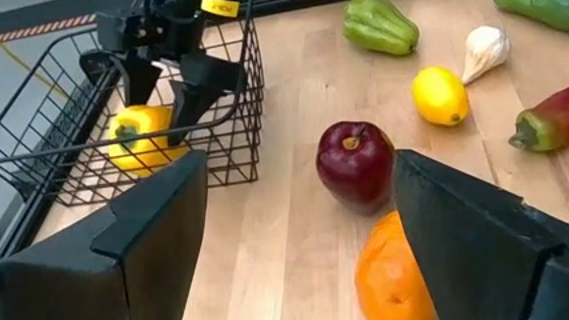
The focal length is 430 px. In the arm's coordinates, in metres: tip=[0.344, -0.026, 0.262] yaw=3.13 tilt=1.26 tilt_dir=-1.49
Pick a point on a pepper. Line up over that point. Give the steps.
Pepper: pixel (143, 130)
Spot straight below the gripper: below the image
Error right in the image ≈ -0.188 m
Error up in the image ≈ 0.260 m
Image right, in the arm's axes = (cos(yaw), sin(yaw)) = (cos(3.13), sin(3.13)) = (-1.000, 0.012)
Image up, in the arm's axes = (-sin(yaw), cos(yaw)) = (-0.012, -1.000)
Move = error right × image right + error up × image up = -0.188 × (-1.000, 0.012) + 0.260 × (-0.012, -1.000) = (0.185, -0.262) m
New position = tip + move = (0.344, -0.026) + (0.185, -0.262) = (0.529, -0.288) m
Distance to move = √(0.185² + (-0.262)²) = 0.321 m
Lined up to begin with (within 0.02 m)? 0.321 ≥ 0.02, so no
